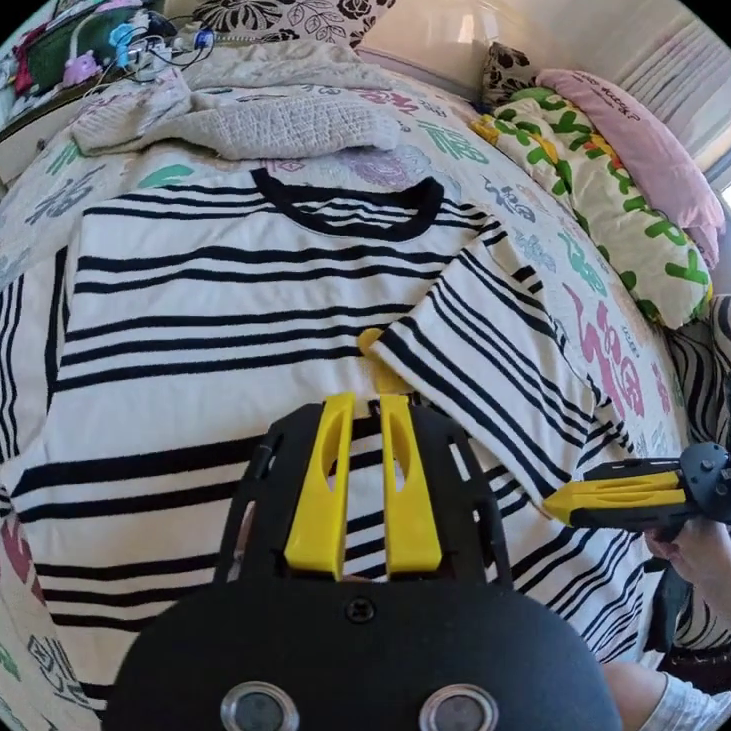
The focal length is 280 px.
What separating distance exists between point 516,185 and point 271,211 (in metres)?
0.534

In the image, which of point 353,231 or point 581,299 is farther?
point 581,299

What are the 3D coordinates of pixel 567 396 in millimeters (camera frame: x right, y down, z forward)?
(205, 28, 239)

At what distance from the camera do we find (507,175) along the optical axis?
1.589 ft

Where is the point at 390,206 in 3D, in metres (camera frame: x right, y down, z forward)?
(0.027, -0.177, 0.284)

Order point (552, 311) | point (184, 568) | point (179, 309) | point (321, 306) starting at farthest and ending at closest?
1. point (552, 311)
2. point (321, 306)
3. point (179, 309)
4. point (184, 568)

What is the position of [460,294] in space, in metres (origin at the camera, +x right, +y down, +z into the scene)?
(0.087, -0.066, 0.244)

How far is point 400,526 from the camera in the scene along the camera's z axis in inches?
2.55

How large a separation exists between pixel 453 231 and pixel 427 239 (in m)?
0.046

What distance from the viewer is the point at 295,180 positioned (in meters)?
0.266

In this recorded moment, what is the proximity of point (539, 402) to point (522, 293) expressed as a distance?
0.123 m

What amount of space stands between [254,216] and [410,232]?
0.494 ft

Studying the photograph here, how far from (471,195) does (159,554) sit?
1.735 ft

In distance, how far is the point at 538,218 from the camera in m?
0.433

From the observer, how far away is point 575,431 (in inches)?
8.81

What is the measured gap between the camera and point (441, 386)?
195mm

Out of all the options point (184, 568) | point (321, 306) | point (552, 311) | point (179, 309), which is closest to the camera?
point (184, 568)

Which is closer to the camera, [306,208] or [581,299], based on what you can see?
[306,208]

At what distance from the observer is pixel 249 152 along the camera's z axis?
9.88 inches

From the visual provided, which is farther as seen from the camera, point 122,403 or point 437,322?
point 437,322

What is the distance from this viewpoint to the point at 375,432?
176 millimetres

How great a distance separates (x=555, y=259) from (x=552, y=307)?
0.456 ft

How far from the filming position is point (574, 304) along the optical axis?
0.344 meters
